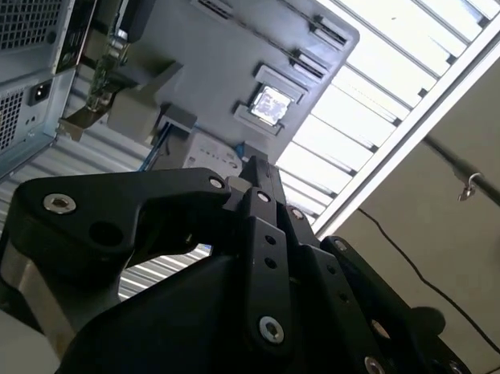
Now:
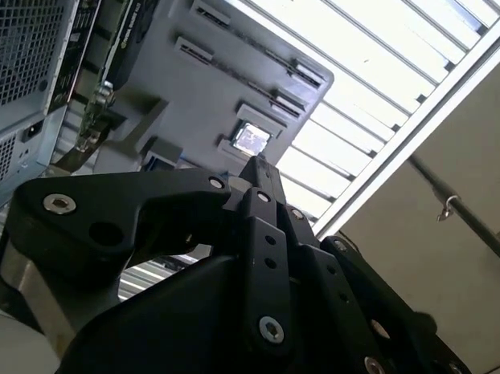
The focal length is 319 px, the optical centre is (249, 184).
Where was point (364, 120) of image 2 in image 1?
[389, 85]
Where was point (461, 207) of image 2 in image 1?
[486, 184]
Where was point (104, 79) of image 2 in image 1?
[118, 27]
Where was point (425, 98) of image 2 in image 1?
[456, 59]
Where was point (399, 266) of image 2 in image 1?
[406, 260]
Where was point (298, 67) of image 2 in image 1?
[323, 21]
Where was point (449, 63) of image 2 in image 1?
[483, 18]
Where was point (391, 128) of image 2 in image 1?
[418, 93]
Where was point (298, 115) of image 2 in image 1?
[321, 77]
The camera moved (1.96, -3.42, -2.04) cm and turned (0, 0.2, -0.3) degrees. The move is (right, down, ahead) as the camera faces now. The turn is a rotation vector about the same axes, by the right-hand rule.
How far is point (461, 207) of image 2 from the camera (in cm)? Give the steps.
Match in image 1: (486, 184)
Lens distortion: small
Without the rotation = (486, 184) rotated by (0, -0.2, 0.3) degrees = (484, 185)
Parallax in x = 484 - 461 = 23 px
Pixels from centre = 484 - 249 = 235 px
Depth = (focal length × move right - pixels from centre × move ahead) / parallax = (319 × 1.96 - 235 × (-2.04)) / 23 = (625.24 - (-479.4)) / 23 = 1104.64 / 23 = 48.0 cm
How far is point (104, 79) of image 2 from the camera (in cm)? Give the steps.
Match in image 1: (118, 27)
Lens distortion: small
Without the rotation = (118, 27) rotated by (0, -0.2, 0.3) degrees = (118, 26)
Parallax in y = 26 - 79 = -53 px
Pixels from centre = 26 - 184 = -158 px
Depth = (focal length × move down - pixels from centre × move ahead) / parallax = (319 × (-3.42) - (-158) × (-2.04)) / (-53) = (-1090.98 - 322.32) / (-53) = -1413.3 / (-53) = 26.7 cm
